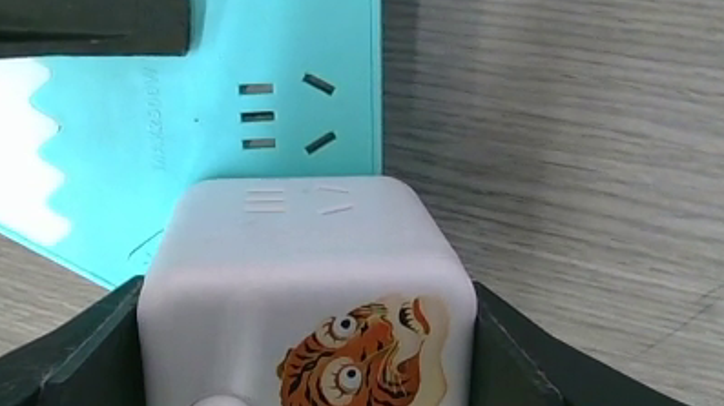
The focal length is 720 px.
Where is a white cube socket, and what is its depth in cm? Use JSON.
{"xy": [309, 308], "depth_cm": 11.3}
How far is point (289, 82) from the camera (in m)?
0.16
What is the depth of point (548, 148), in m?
0.19
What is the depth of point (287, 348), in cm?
11.4
